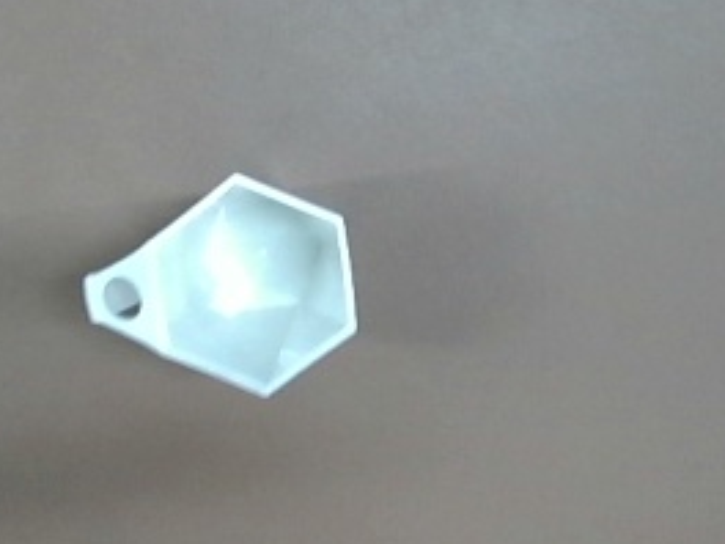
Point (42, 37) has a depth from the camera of 0.492 meters.
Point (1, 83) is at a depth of 0.495 meters.
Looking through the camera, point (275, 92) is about 0.500 meters away.
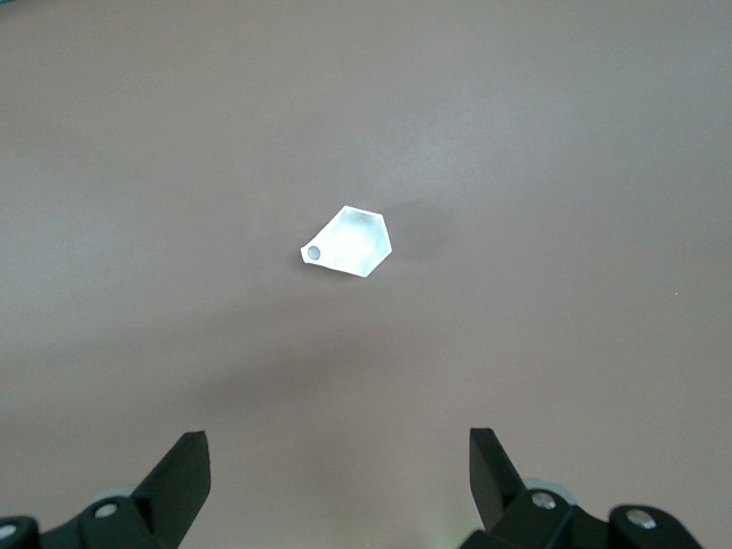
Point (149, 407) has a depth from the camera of 0.677 meters.
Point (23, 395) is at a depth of 0.680 meters.
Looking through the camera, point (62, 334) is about 0.664 meters away.
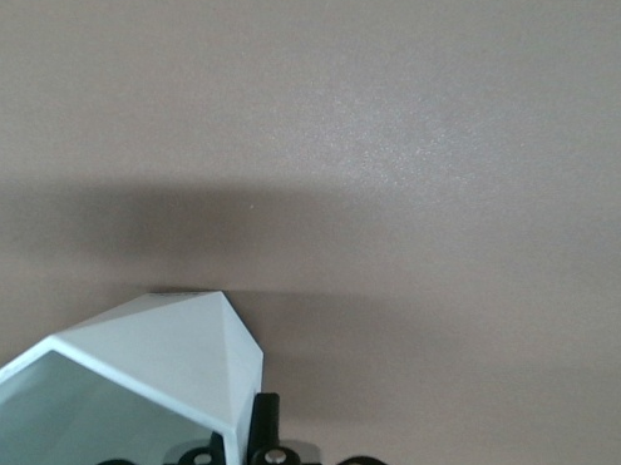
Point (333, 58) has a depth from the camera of 0.197 meters.
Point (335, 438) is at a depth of 0.217 meters.
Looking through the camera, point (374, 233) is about 0.206 meters away.
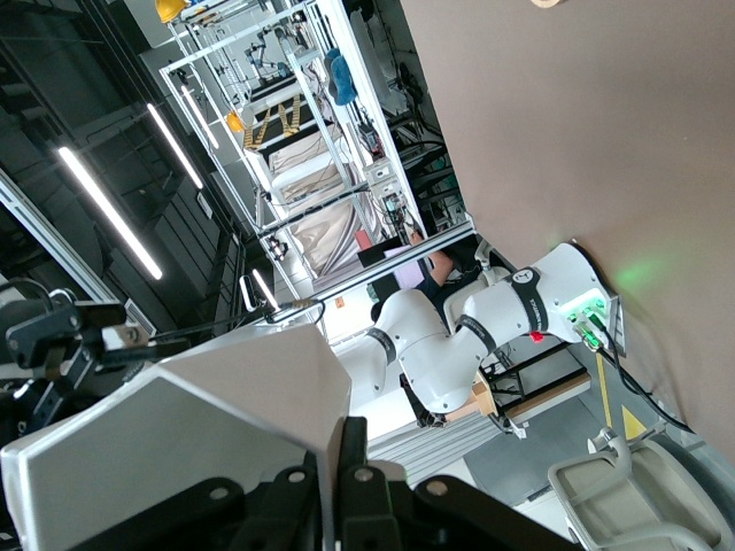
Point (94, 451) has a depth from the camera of 0.137 meters.
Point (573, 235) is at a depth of 0.860 meters.
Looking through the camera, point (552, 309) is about 0.820 meters away.
